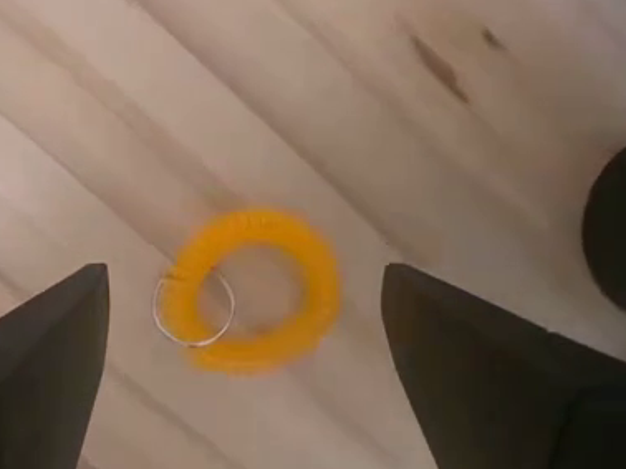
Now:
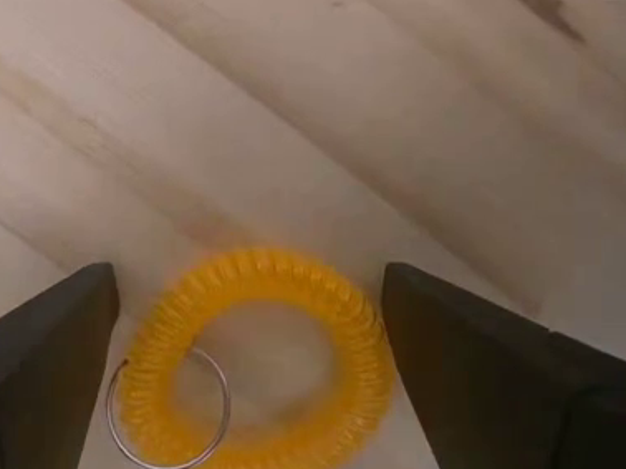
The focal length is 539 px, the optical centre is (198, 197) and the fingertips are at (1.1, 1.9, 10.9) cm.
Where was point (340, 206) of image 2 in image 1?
[301, 185]
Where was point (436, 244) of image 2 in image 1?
[360, 217]
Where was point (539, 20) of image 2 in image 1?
[441, 85]
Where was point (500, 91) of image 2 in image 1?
[414, 126]
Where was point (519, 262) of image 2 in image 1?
[415, 234]
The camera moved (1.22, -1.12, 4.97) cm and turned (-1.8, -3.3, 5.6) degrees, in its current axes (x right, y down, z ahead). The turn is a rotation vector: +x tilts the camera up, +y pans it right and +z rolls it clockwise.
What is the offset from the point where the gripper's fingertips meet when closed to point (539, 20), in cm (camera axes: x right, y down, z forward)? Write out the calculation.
Same point in image 1: (441, 85)
Lens distortion: small
Corrected for the turn = (441, 85) rotated by (1.8, 3.3, -5.6) degrees = (468, 38)
Parallax in x = 468 − 539 = -71 px
Pixels from centre = 468 − 198 = 270 px
Depth = (focal length × move right − pixels from centre × move ahead) / parallax = (539 × 1.22 − 270 × 4.97) / (-71) = (657.58 − 1341.9) / (-71) = -684.32 / (-71) = 9.6 cm
Right of the camera = (x − centre x) × depth / focal length = (539 − 198) × 9.6 / 539 = 6.1 cm
Down from the camera = (y − centre y) × depth / focal length = (20 − 197) × 9.6 / 539 = -3.2 cm
From the fingertips = (right, down, depth) − fingertips = (6.1, -3.2, 9.6) − (1.1, 1.9, 10.9) = (5.0, -5.1, -1.3) cm
Between the fingers? no
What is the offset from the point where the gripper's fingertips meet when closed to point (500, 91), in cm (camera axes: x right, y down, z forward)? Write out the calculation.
Same point in image 1: (414, 126)
Lens distortion: small
Corrected for the turn = (414, 126) rotated by (1.8, 3.3, -5.6) degrees = (443, 84)
Parallax in x = 443 − 500 = -57 px
Pixels from centre = 443 − 198 = 245 px
Depth = (focal length × move right − pixels from centre × move ahead) / parallax = (539 × 1.22 − 245 × 4.97) / (-57) = (657.58 − 1217.65) / (-57) = -560.07 / (-57) = 9.8 cm
Right of the camera = (x − centre x) × depth / focal length = (500 − 198) × 9.8 / 539 = 5.5 cm
Down from the camera = (y − centre y) × depth / focal length = (91 − 197) × 9.8 / 539 = -1.9 cm
From the fingertips = (right, down, depth) − fingertips = (5.5, -1.9, 9.8) − (1.1, 1.9, 10.9) = (4.4, -3.8, -1.1) cm
Between the fingers? no
